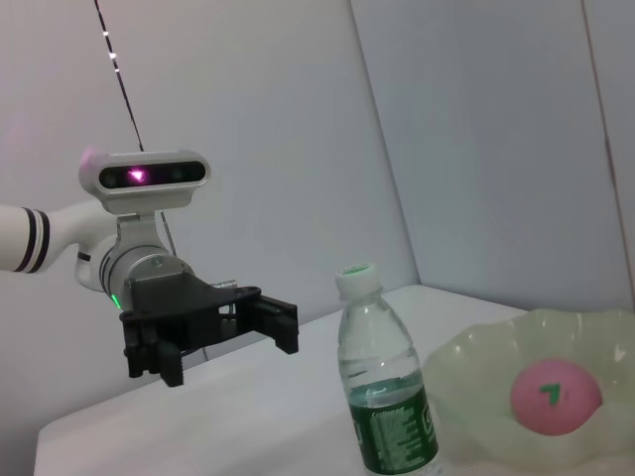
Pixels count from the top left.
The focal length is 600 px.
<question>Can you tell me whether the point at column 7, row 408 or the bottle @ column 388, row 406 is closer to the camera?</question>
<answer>the bottle @ column 388, row 406</answer>
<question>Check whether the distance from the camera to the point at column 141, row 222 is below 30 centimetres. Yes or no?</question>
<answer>no</answer>
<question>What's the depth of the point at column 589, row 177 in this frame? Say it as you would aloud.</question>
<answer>sixty-four centimetres</answer>
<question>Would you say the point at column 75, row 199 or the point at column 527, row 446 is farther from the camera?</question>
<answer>the point at column 75, row 199</answer>
